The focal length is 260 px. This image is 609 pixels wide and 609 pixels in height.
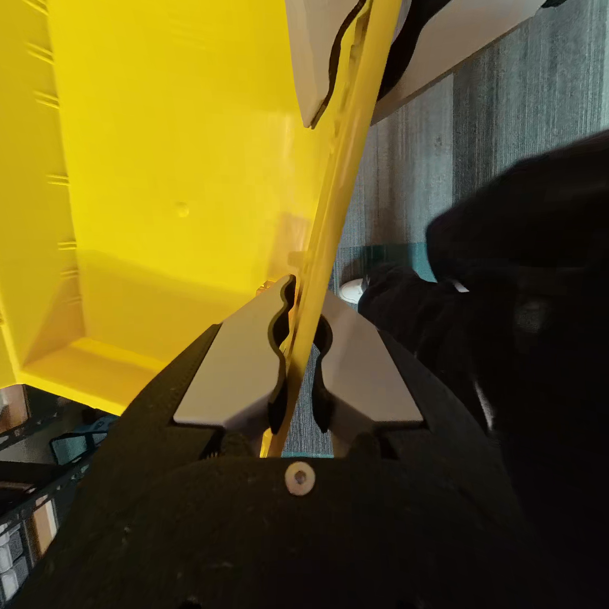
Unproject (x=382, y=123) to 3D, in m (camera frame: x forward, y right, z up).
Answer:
(0.985, 0.301, 0.699)

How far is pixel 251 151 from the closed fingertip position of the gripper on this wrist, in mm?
86

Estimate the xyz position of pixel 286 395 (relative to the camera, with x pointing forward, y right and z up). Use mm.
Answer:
(82, -6, -29)

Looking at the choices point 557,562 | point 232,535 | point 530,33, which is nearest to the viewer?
point 232,535

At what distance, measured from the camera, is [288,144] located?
15.0 centimetres

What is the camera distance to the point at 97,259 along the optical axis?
0.665 feet

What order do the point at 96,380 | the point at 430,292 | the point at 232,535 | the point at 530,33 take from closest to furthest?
the point at 232,535 → the point at 96,380 → the point at 430,292 → the point at 530,33

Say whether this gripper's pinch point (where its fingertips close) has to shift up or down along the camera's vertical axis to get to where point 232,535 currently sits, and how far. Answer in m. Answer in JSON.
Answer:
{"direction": "down", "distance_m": 0.053}

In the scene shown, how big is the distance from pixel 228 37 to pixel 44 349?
251 millimetres

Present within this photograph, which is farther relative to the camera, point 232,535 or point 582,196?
point 582,196

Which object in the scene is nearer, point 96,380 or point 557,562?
point 557,562

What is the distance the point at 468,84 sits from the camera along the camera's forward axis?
922mm

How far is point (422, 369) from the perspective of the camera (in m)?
0.079

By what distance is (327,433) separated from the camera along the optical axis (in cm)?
115.7

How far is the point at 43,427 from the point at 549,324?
0.870 m

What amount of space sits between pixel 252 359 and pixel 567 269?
22.5cm

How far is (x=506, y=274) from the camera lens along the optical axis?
0.265 metres

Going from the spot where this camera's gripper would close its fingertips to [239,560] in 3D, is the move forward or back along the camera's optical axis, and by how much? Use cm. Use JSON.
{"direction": "back", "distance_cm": 11.2}

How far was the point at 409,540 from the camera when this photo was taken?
43 mm

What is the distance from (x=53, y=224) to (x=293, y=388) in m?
0.220

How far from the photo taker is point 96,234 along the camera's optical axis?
0.645ft

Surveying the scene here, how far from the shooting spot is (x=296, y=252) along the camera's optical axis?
0.542ft

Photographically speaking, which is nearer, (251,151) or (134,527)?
(134,527)

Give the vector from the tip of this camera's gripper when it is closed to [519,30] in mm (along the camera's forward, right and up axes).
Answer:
(727, 738, 928)

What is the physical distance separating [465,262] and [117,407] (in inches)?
15.98

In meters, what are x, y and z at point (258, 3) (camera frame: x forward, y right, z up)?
(0.136, -0.025, 0.160)

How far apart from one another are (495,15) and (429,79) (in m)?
0.017
